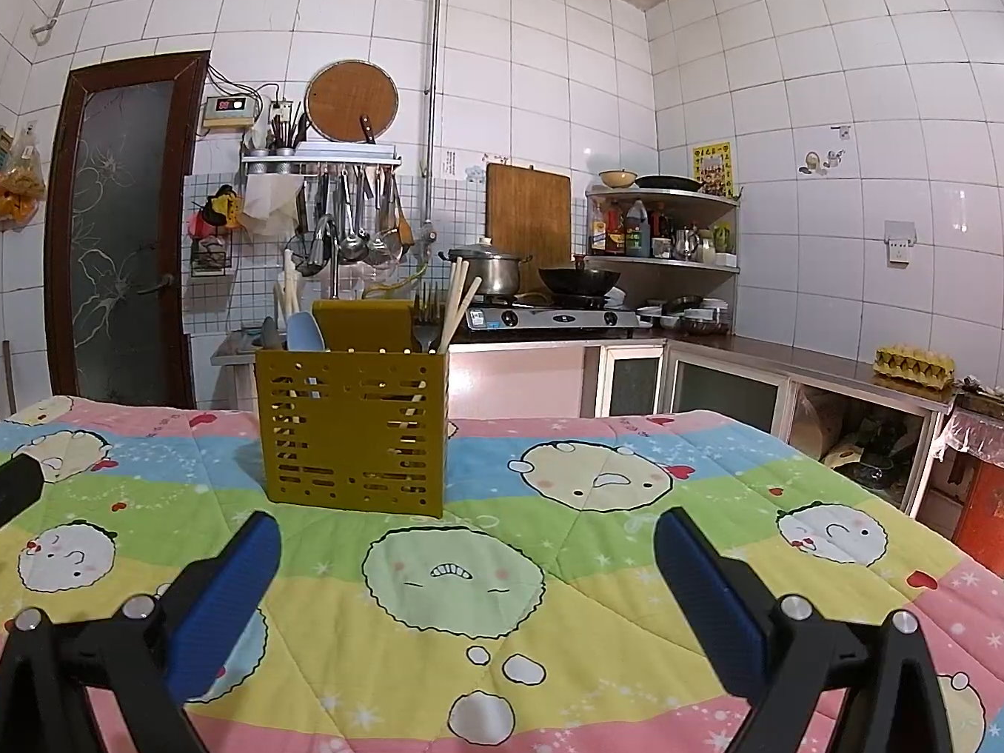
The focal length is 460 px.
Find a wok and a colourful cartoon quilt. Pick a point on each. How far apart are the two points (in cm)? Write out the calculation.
Wok: pixel (568, 280), depth ~ 163.4 cm
Colourful cartoon quilt: pixel (494, 675), depth ~ 18.8 cm
Offset in the image plane ~ 62.3 cm
Depth offset = 163.4 - 18.8 = 144.6 cm
Total distance = sqrt(offset in the image plane**2 + depth offset**2) = sqrt(62.3**2 + 144.6**2) = 157.4 cm
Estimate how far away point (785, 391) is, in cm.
115.3
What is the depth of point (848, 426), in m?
1.214
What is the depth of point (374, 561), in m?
0.279
